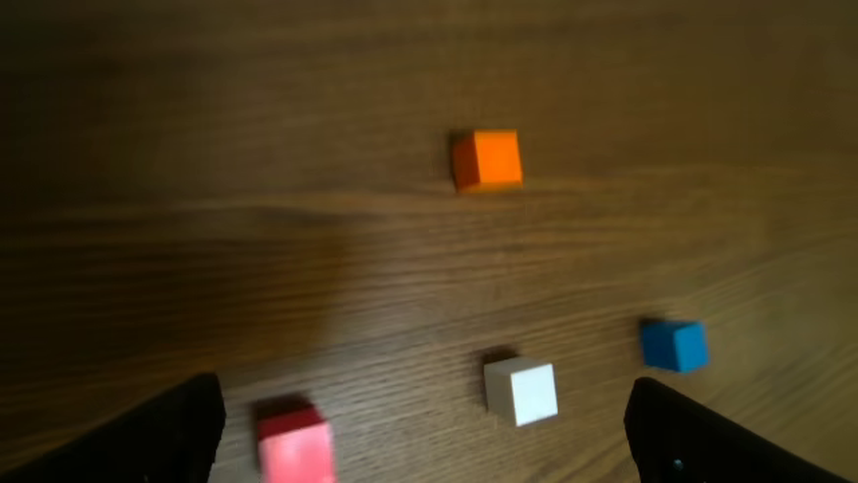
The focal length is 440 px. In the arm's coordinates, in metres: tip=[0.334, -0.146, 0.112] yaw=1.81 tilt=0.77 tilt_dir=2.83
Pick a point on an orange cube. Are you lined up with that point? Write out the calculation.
Orange cube: pixel (487, 160)
Where the gripper would land if it went straight down: (322, 355)
Error right in the image ≈ 0.072 m
Error up in the image ≈ 0.098 m
Image right, in the arm's axes = (cos(yaw), sin(yaw)) = (cos(1.81), sin(1.81)) = (-0.237, 0.972)
Image up, in the arm's axes = (-sin(yaw), cos(yaw)) = (-0.972, -0.237)
Move = error right × image right + error up × image up = 0.072 × (-0.237, 0.972) + 0.098 × (-0.972, -0.237) = (-0.112, 0.047) m
Target = tip + move = (0.334, -0.146) + (-0.112, 0.047) = (0.222, -0.099) m
Length of the move = √((-0.112)² + 0.047²) = 0.121 m
Lined up (within 0.02 m)? 0.121 ≥ 0.02, so no
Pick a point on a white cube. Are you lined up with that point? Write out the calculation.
White cube: pixel (519, 377)
Where the gripper would land if it went straight down: (322, 355)
Error right in the image ≈ 0.093 m
Error up in the image ≈ -0.010 m
Image right, in the arm's axes = (cos(yaw), sin(yaw)) = (cos(1.81), sin(1.81)) = (-0.237, 0.972)
Image up, in the arm's axes = (-sin(yaw), cos(yaw)) = (-0.972, -0.237)
Move = error right × image right + error up × image up = 0.093 × (-0.237, 0.972) + (-0.010) × (-0.972, -0.237) = (-0.012, 0.093) m
Target = tip + move = (0.334, -0.146) + (-0.012, 0.093) = (0.322, -0.053) m
Length of the move = √((-0.012)² + 0.093²) = 0.094 m
Lined up (within 0.02 m)? 0.094 ≥ 0.02, so no
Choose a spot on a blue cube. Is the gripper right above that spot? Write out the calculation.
Blue cube: pixel (672, 340)
Where the gripper would land if it went straight down: (322, 355)
Error right in the image ≈ 0.205 m
Error up in the image ≈ 0.008 m
Image right, in the arm's axes = (cos(yaw), sin(yaw)) = (cos(1.81), sin(1.81)) = (-0.237, 0.972)
Image up, in the arm's axes = (-sin(yaw), cos(yaw)) = (-0.972, -0.237)
Move = error right × image right + error up × image up = 0.205 × (-0.237, 0.972) + 0.008 × (-0.972, -0.237) = (-0.056, 0.197) m
Target = tip + move = (0.334, -0.146) + (-0.056, 0.197) = (0.278, 0.051) m
Length of the move = √((-0.056)² + 0.197²) = 0.205 m
Lined up (within 0.02 m)? 0.205 ≥ 0.02, so no
